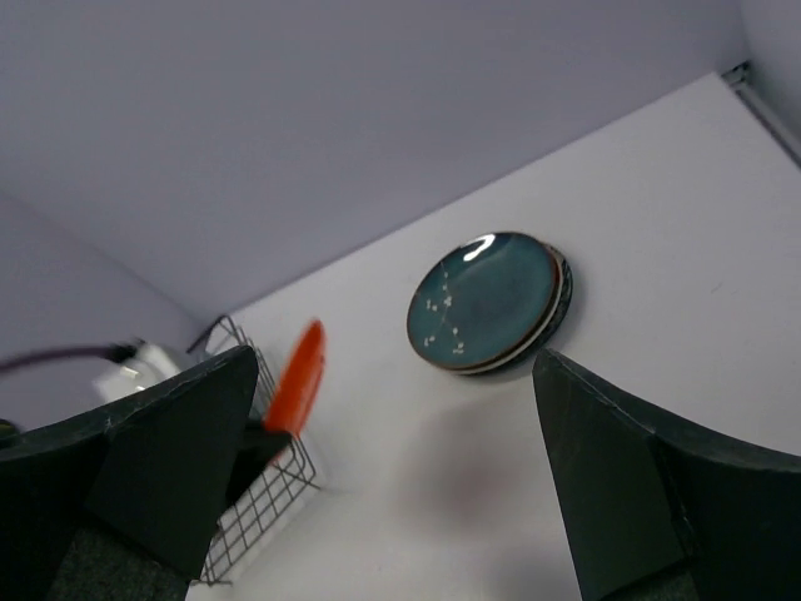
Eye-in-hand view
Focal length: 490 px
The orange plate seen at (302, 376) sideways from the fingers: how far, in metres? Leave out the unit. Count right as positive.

-0.10

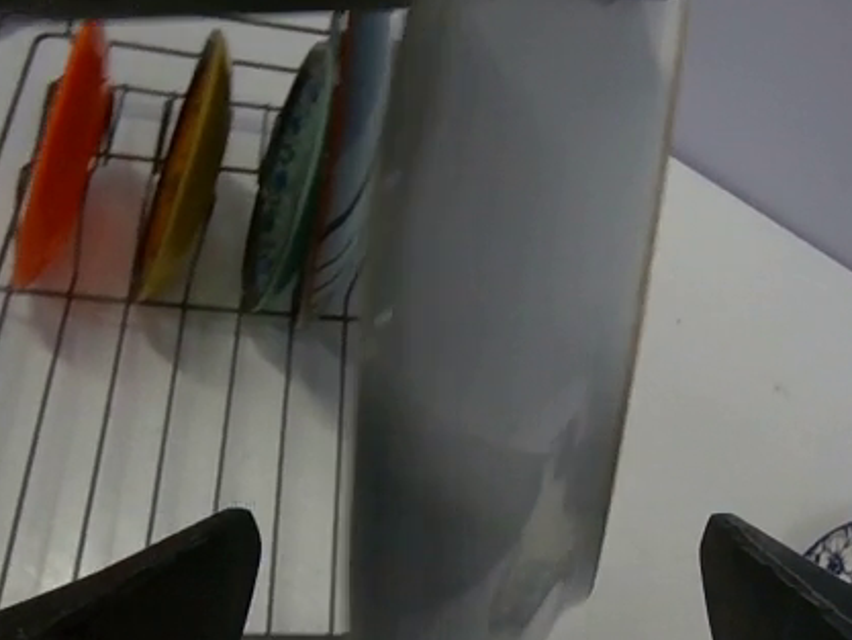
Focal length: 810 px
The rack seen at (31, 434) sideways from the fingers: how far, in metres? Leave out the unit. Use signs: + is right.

-0.25

